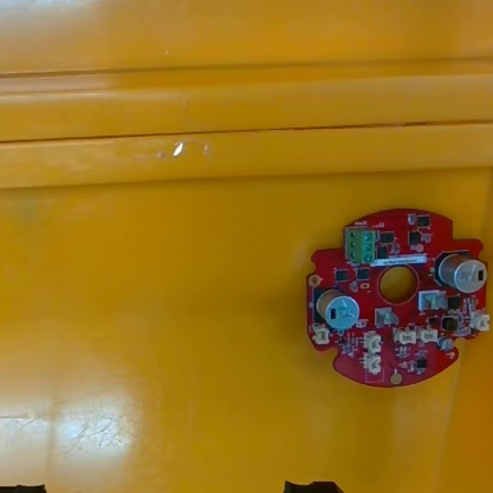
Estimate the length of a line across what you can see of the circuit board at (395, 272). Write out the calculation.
Actual size ≈ 9.0 cm
Edges: (392, 209), (401, 385)
Apparent size = sqrt((401 - 392)^2 + (385 - 209)^2) = 176 px
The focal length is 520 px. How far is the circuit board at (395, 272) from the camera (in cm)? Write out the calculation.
Distance from the camera = focal length * actual size / apparent size = 520 * 9.0 / 176 = 26.6 cm
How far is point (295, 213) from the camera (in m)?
0.250
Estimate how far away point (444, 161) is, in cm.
17.8
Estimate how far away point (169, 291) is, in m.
0.260
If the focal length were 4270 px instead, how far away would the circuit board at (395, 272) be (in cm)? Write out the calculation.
Distance from the camera = focal length * actual size / apparent size = 4270 * 9.0 / 176 = 218.4 cm
